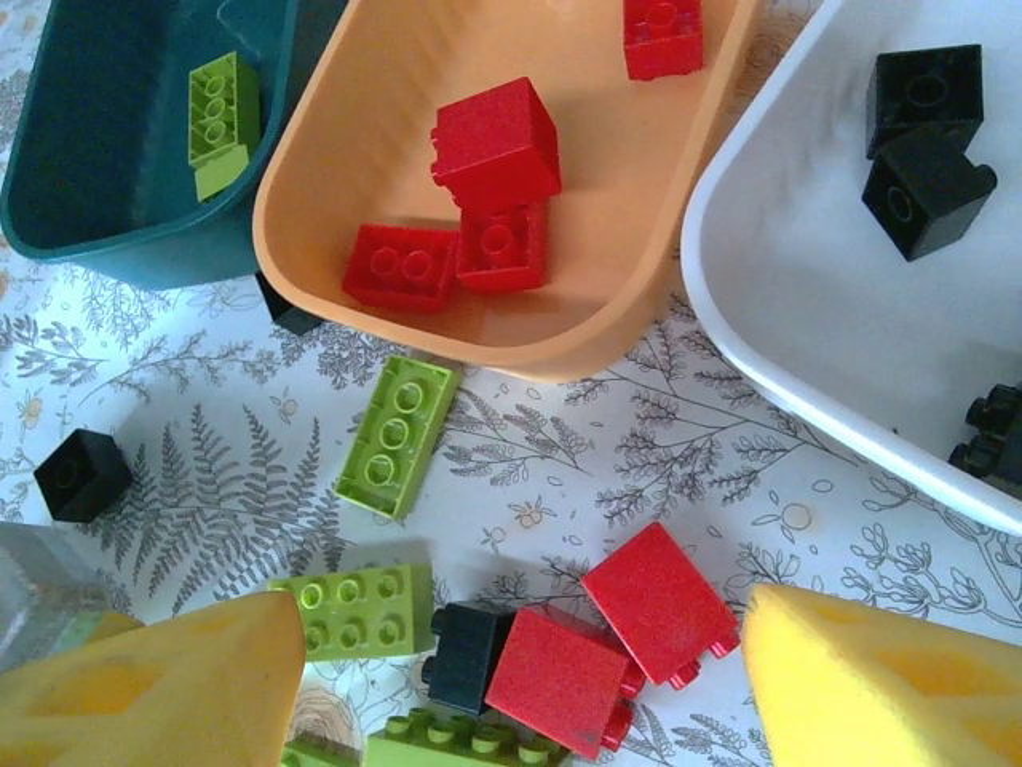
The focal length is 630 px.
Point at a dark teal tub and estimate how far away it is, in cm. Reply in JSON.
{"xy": [98, 195], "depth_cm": 34.0}
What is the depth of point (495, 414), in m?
0.259
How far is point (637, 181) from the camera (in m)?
0.263
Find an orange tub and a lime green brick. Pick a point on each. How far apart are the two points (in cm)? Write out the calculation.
Orange tub: at (353, 158), depth ≈ 27.5 cm
Lime green brick: at (392, 451), depth ≈ 26.0 cm
Offset in the image plane ≈ 12.9 cm
Depth offset = 27.5 - 26.0 = 1.5 cm
Straight-line distance = sqrt(offset in the image plane^2 + depth offset^2) = sqrt(12.9^2 + 1.5^2) = 13.0 cm
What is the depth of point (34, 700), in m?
0.062
